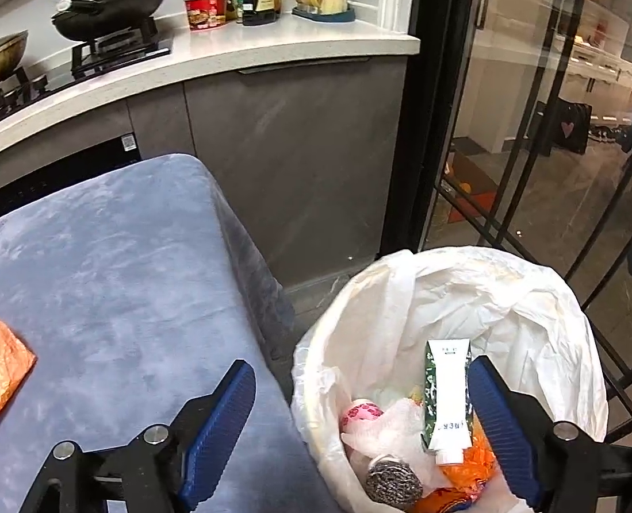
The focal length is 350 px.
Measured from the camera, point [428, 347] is 35 centimeters away.
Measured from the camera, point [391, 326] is 33 centimeters away.
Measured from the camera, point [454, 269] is 30 centimeters away.
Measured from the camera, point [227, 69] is 60 centimeters away.
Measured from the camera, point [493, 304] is 30 centimeters away.
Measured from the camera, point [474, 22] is 57 centimeters away.
